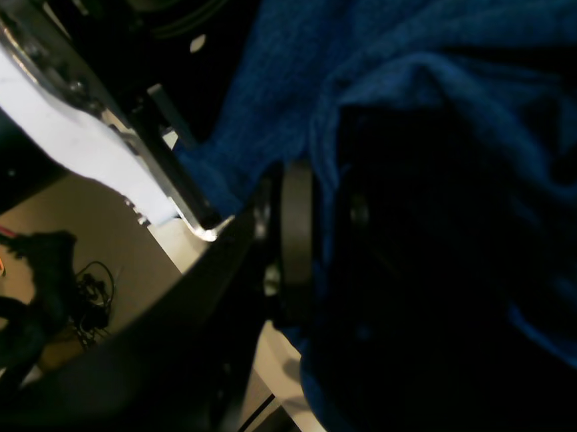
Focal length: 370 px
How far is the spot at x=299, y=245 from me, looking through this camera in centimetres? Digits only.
9.0
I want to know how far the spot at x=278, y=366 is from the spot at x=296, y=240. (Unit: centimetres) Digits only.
14.7
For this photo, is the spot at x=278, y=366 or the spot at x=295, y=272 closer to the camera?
spot at x=295, y=272
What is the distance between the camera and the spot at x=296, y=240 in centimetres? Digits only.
9.0
